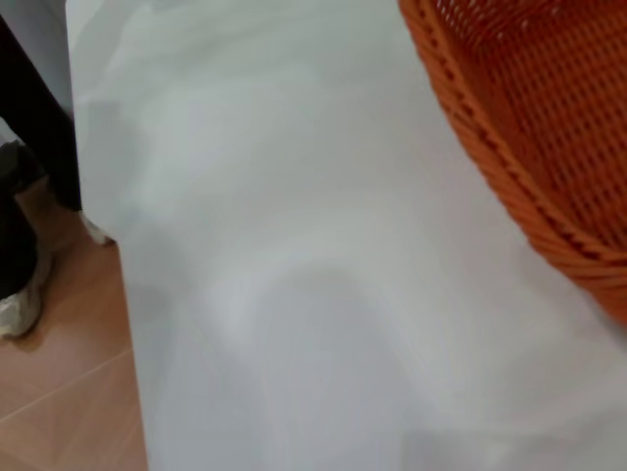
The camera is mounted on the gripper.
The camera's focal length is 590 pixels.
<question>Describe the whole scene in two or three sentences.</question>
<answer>A white surface fills most of the view, with part of an orange woven basket at the upper right. On the left, beyond the edge of the surface, there is a brownish tiled floor with dark shapes and what looks like a light-coloured shoe. The image is somewhat blurry.</answer>
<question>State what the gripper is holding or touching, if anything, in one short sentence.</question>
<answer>No gripper is visible in the photo, and nothing is seen being held.</answer>
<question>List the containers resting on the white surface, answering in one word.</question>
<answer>Basket</answer>
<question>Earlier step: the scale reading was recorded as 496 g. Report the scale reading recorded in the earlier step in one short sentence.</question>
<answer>The recorded scale reading was 496 g.</answer>
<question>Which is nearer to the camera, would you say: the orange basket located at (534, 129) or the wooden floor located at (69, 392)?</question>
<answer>the orange basket</answer>
